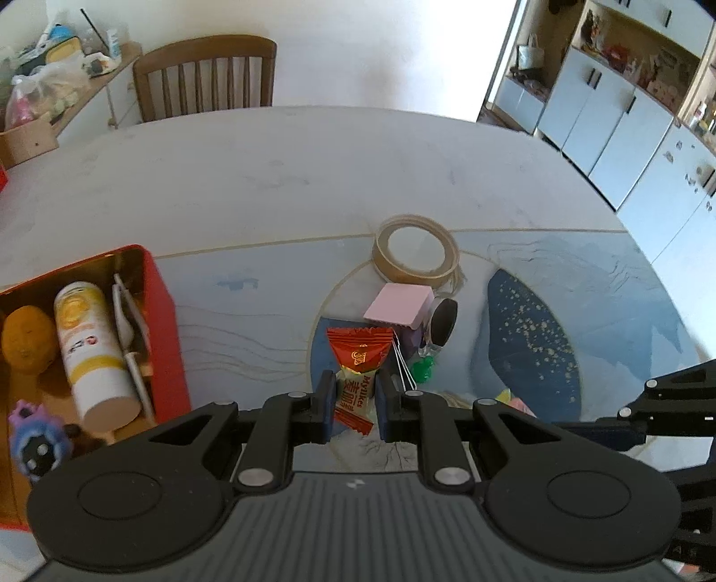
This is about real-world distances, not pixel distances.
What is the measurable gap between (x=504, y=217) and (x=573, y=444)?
1.189 feet

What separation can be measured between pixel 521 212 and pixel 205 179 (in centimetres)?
38.9

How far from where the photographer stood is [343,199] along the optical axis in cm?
34.4

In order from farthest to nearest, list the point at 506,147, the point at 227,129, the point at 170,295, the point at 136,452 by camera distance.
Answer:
the point at 506,147
the point at 227,129
the point at 170,295
the point at 136,452

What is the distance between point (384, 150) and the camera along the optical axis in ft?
1.365

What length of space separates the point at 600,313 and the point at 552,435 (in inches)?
13.16

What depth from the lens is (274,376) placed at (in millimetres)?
227

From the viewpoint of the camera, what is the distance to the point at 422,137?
17.96 inches

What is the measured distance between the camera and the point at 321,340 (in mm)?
249

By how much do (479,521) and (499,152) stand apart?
0.555m

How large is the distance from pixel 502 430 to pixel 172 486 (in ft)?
0.256

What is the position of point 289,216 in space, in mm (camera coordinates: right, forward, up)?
(-64, 319, 80)

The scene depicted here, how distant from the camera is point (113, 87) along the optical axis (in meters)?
0.562

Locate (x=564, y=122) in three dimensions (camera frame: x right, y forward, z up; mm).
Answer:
(1547, 1851, 1283)

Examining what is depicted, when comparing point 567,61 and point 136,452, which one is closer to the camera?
point 136,452

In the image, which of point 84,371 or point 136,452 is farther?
point 84,371

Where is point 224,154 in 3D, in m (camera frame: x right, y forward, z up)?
(-0.162, 0.371, 0.179)

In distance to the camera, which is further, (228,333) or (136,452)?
(228,333)

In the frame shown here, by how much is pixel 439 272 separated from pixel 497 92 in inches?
123.10

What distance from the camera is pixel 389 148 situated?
420 mm

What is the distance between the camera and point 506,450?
6.4 centimetres

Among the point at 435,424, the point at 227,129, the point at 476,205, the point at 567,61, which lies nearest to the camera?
the point at 435,424

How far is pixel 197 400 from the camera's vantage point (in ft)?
0.681
